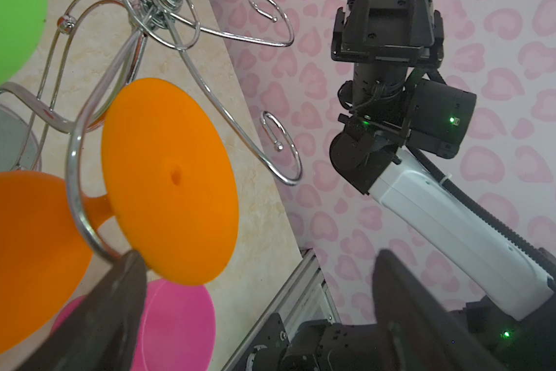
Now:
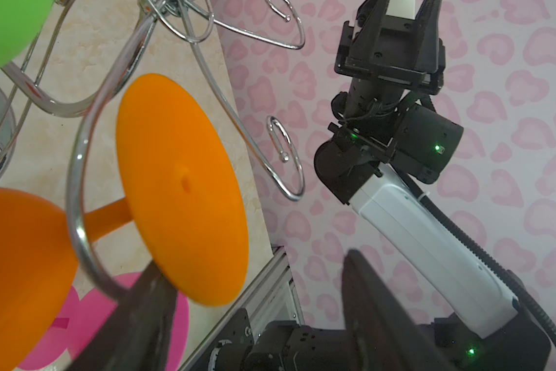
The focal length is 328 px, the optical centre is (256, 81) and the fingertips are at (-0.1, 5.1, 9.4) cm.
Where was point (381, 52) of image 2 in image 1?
[375, 32]
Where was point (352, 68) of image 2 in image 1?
[349, 53]
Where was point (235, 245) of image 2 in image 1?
[226, 231]
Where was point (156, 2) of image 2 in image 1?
[143, 17]
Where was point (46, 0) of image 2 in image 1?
[38, 23]
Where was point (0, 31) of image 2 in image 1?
[0, 51]
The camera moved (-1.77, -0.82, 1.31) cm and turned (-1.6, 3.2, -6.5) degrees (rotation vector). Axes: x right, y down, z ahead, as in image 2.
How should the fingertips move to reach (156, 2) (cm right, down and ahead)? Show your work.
Same point in image 1: (143, 17)
Lens distortion: small
With the camera's turn undone = (143, 17) rotated by (1.6, -3.2, 6.5) degrees = (130, -8)
Disparity in x = 130 - 156 = -26 px
Pixels from centre = 130 - 256 = -126 px
Depth = (focal length * move right - pixels from centre * move ahead) / disparity = (328 * (-1.77) - (-126) * 1.31) / (-26) = (-580.56 - (-165.06)) / (-26) = -415.5 / (-26) = 16.0 cm
Right of the camera ≈ -4.9 cm
Down from the camera ≈ -3.6 cm
From the fingertips = (right, down, depth) - fingertips = (-4.9, -3.6, 16.0) - (-0.1, 5.1, 9.4) = (-4.8, -8.7, 6.6) cm
Is that point where the fingertips would close? no
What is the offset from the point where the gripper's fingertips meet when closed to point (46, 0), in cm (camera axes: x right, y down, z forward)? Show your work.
Same point in image 1: (38, 23)
Lens distortion: small
With the camera's turn undone = (38, 23) rotated by (1.6, -3.2, 6.5) degrees = (18, -16)
Disparity in x = 18 - 46 = -28 px
Pixels from centre = 18 - 256 = -238 px
Depth = (focal length * move right - pixels from centre * move ahead) / disparity = (328 * (-1.77) - (-238) * 1.31) / (-28) = (-580.56 - (-311.78)) / (-28) = -268.78 / (-28) = 9.6 cm
Right of the camera ≈ -6.1 cm
Down from the camera ≈ -2.2 cm
From the fingertips = (right, down, depth) - fingertips = (-6.1, -2.2, 9.6) - (-0.1, 5.1, 9.4) = (-6.0, -7.3, 0.2) cm
Is that point where the fingertips would close? no
